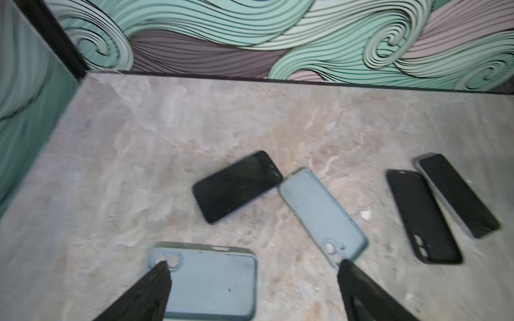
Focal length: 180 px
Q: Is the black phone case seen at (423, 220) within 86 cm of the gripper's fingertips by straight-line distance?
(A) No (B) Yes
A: B
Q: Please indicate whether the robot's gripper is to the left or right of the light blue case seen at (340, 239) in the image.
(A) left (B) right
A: A
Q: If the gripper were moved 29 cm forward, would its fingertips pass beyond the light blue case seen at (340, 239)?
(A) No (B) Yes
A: B
